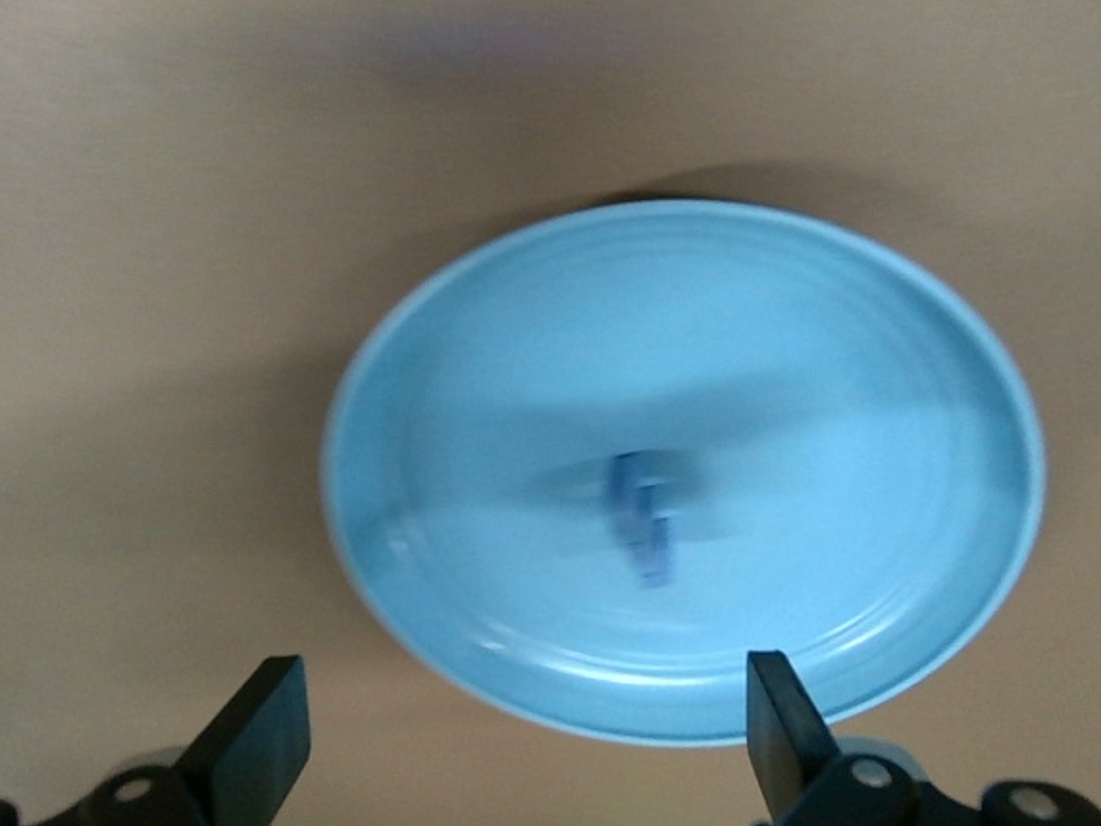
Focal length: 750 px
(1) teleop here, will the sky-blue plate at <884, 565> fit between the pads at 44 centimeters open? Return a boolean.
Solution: True
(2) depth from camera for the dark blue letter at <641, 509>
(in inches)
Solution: 9.0 inches.
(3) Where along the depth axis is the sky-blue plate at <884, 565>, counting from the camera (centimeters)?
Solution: 23.1 centimeters.
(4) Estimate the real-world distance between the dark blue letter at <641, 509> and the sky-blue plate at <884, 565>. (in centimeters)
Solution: 7.8 centimeters.
